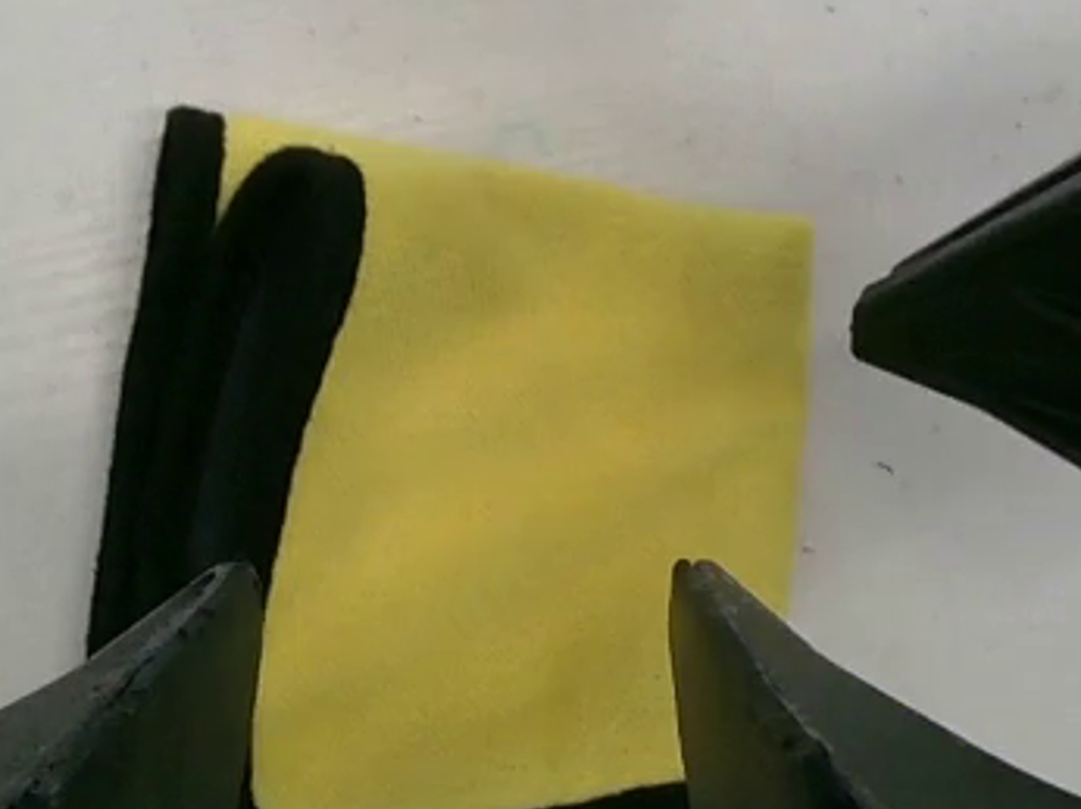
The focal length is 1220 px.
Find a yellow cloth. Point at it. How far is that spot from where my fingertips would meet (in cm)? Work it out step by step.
Where the fingertips would meet: pixel (468, 583), depth ~ 14.8 cm
Yellow cloth: pixel (560, 410), depth ~ 28.3 cm
Forward = object depth - fingertip depth = 28.3 - 14.8 = 13.5 cm
Right of the fingertips ~ 1.4 cm
Down from the fingertips ~ -1.8 cm
Total distance = sqrt(forward**2 + right**2 + down**2) = sqrt(13.5**2 + 1.4**2 + (-1.8)**2) = 13.7 cm
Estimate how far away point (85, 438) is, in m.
0.246
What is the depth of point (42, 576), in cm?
24.0
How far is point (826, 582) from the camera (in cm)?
30.5
